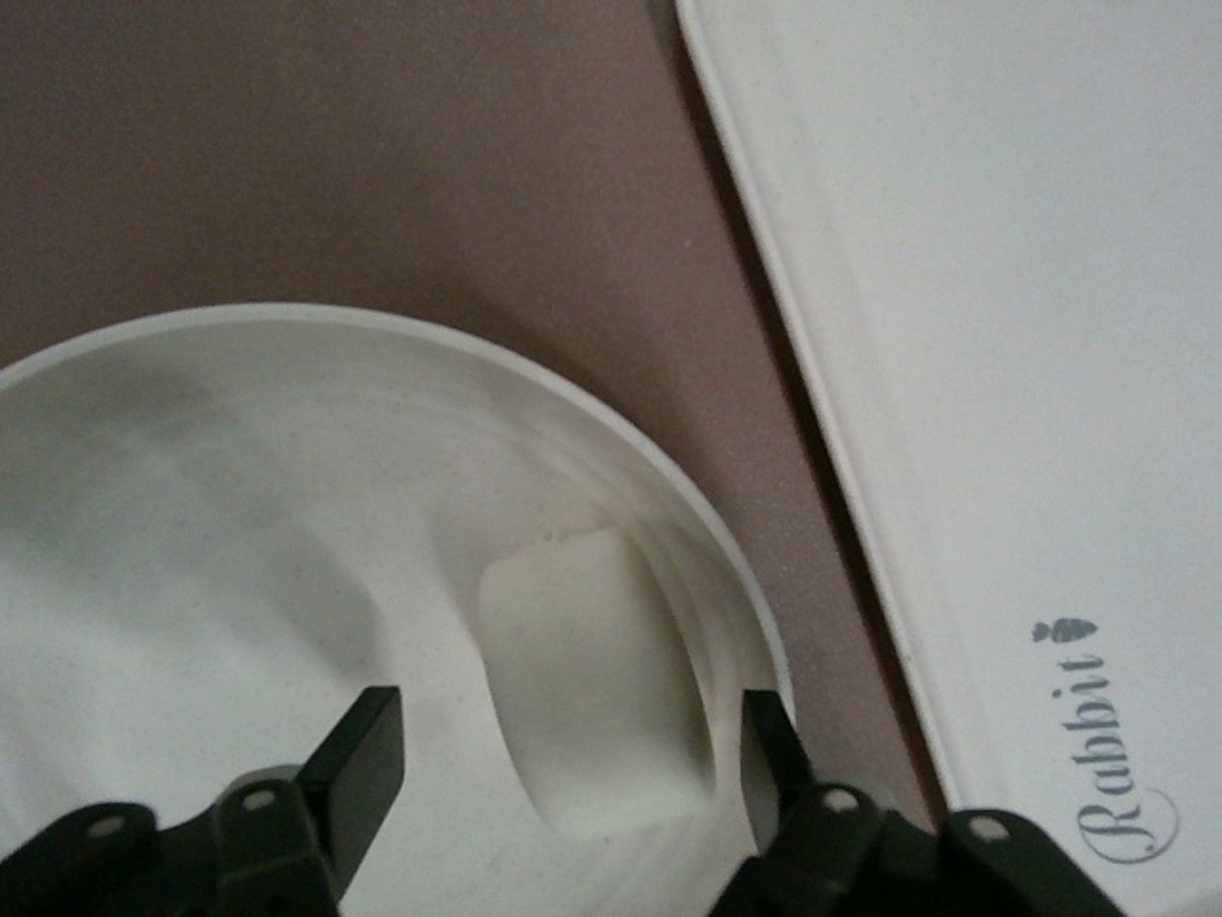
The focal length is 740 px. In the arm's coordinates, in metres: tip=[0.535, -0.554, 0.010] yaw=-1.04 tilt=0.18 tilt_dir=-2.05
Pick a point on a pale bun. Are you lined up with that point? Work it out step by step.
Pale bun: at (592, 698)
Spot straight below the gripper: (570, 746)
Gap right in the image ~ 0.005 m
Gap up in the image ~ 0.020 m
Image right, in the arm's axes = (cos(yaw), sin(yaw)) = (cos(-1.04), sin(-1.04)) = (0.506, -0.862)
Image up, in the arm's axes = (-sin(yaw), cos(yaw)) = (0.862, 0.506)
Move = gap right * image right + gap up * image up = 0.005 * (0.506, -0.862) + 0.020 * (0.862, 0.506) = (0.020, 0.006) m
Target = tip + move = (0.535, -0.554) + (0.020, 0.006) = (0.555, -0.548) m
Length of the move = sqrt(0.020**2 + 0.006**2) = 0.021 m
Lined up (within 0.02 m)? 0.021 >= 0.02, so no
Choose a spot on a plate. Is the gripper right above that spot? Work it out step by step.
Plate: at (230, 497)
Spot straight below the gripper: (570, 746)
Gap right in the image ~ -0.068 m
Gap up in the image ~ 0.058 m
Image right, in the arm's axes = (cos(yaw), sin(yaw)) = (cos(-1.04), sin(-1.04)) = (0.506, -0.862)
Image up, in the arm's axes = (-sin(yaw), cos(yaw)) = (0.862, 0.506)
Move = gap right * image right + gap up * image up = -0.068 * (0.506, -0.862) + 0.058 * (0.862, 0.506) = (0.016, 0.088) m
Target = tip + move = (0.535, -0.554) + (0.016, 0.088) = (0.551, -0.466) m
Length of the move = sqrt(0.016**2 + 0.088**2) = 0.089 m
Lined up (within 0.02 m)? 0.089 >= 0.02, so no
